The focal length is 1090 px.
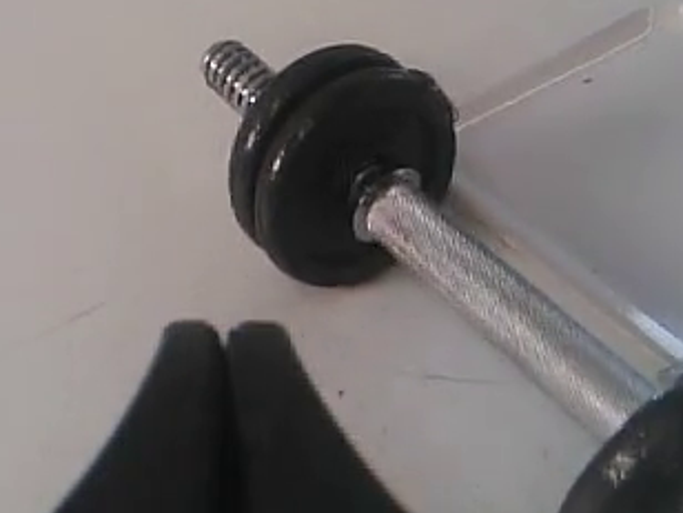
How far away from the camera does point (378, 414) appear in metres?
0.406

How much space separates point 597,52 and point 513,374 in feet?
0.691

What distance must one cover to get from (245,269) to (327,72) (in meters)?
0.095

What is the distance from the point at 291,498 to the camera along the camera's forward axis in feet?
0.277

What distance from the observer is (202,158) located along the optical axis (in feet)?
1.646

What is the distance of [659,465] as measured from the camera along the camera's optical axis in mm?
302

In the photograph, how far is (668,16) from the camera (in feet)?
1.913

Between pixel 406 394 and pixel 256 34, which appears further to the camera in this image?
pixel 256 34

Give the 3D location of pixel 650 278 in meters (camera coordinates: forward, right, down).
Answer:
(0.451, 0.119, 0.007)

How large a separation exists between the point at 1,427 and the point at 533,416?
0.189 meters

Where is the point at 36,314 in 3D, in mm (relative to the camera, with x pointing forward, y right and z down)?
(431, -121, 24)

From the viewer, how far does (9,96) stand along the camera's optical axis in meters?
0.531

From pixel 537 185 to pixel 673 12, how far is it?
16.2 centimetres

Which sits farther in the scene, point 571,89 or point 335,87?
point 571,89

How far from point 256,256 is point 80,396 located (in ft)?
0.316

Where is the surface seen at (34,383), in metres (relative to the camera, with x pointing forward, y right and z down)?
(0.407, -0.114, 0.047)

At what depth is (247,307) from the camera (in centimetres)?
43.8

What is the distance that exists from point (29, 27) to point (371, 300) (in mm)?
264

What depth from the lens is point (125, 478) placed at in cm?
8.6

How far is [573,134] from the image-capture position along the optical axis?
20.23 inches
